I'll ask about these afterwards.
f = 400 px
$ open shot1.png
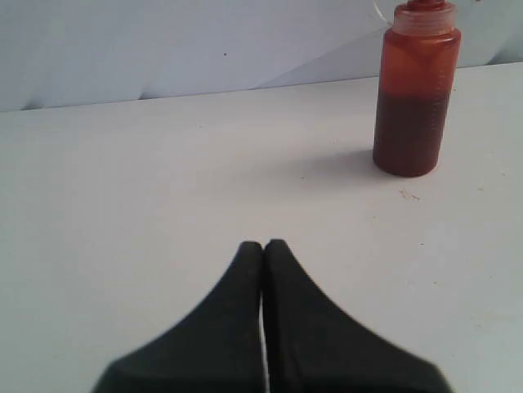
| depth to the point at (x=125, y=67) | 62.5 centimetres |
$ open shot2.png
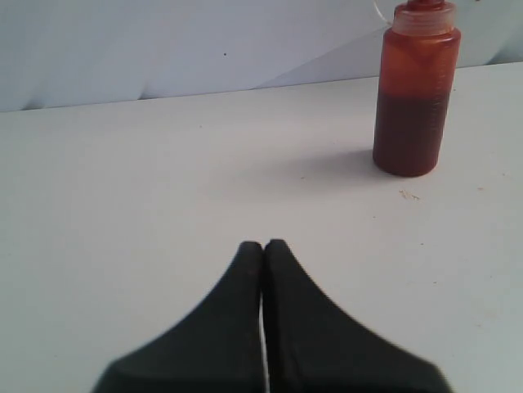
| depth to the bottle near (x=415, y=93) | 38.1 centimetres |
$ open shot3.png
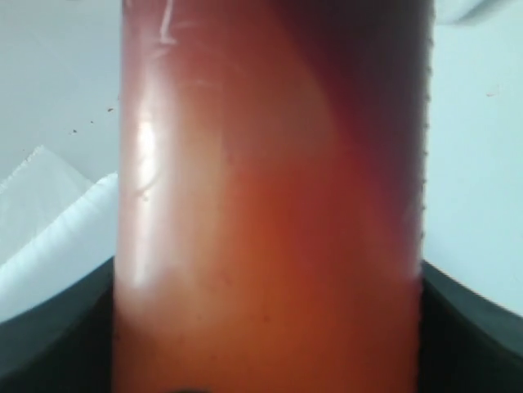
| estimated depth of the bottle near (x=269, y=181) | 7.2 centimetres |
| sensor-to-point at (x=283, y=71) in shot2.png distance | 64.7 centimetres |
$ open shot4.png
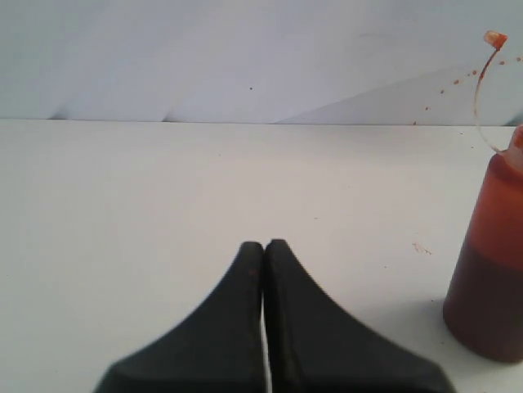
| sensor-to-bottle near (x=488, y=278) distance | 27.3 centimetres |
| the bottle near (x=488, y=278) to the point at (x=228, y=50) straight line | 46.7 centimetres |
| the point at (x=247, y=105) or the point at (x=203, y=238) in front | the point at (x=203, y=238) |
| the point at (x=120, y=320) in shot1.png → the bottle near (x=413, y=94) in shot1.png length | 32.3 centimetres |
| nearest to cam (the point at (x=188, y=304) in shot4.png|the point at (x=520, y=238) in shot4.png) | the point at (x=520, y=238) in shot4.png |
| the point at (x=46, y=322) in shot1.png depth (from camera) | 31.8 centimetres |
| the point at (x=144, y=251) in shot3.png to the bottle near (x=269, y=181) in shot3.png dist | 2.9 centimetres |
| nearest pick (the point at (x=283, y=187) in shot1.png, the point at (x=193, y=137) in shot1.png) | the point at (x=283, y=187) in shot1.png |
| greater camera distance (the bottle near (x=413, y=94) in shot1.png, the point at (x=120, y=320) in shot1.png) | the bottle near (x=413, y=94) in shot1.png |
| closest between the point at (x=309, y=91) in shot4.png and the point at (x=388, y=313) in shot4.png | the point at (x=388, y=313) in shot4.png |
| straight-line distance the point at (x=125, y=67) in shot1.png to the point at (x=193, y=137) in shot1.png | 18.1 centimetres |
